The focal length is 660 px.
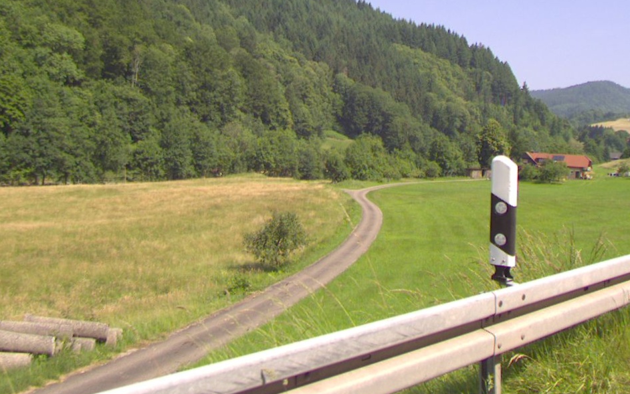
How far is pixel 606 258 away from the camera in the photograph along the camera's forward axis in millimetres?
46419

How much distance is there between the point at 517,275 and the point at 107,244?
1272 inches

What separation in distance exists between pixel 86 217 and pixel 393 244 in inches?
1366

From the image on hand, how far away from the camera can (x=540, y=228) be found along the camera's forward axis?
254 feet

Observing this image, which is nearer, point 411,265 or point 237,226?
point 411,265

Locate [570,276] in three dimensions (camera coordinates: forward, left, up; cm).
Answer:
(3817, -1408, -416)

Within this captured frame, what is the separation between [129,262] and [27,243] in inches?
355

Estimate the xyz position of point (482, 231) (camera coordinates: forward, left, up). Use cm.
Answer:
(7464, -1831, -356)

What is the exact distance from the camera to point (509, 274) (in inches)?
1701

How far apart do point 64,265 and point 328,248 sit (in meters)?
23.5

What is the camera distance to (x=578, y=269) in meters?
41.9

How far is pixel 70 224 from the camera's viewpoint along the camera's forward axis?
63.3 m

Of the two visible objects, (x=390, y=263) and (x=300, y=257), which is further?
(x=300, y=257)

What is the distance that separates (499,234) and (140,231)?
36647 millimetres

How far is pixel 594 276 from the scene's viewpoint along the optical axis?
1454 inches

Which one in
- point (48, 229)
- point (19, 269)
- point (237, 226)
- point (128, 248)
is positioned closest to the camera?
point (19, 269)

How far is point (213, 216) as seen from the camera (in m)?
77.9

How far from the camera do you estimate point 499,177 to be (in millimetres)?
3577

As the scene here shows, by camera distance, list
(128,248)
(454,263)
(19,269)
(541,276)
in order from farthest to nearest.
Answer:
1. (128,248)
2. (454,263)
3. (19,269)
4. (541,276)

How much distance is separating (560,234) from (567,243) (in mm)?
10480

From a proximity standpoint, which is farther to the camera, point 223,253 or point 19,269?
point 223,253

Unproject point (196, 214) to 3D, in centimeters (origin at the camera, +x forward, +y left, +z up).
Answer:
(7796, 1392, -195)

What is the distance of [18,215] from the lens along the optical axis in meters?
74.7
